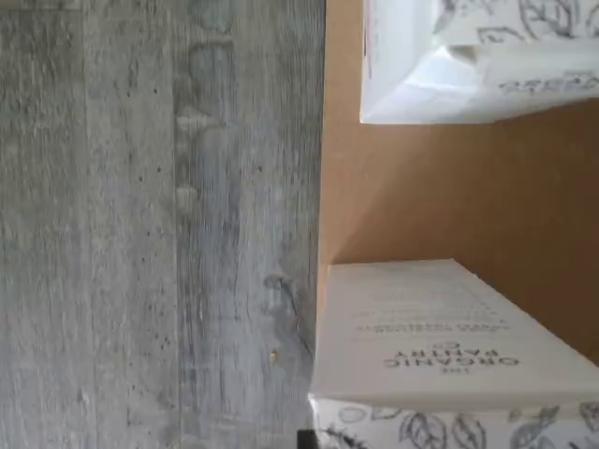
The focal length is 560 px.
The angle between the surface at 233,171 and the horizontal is 0 degrees.
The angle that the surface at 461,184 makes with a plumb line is 86 degrees.
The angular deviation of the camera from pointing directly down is 6 degrees.
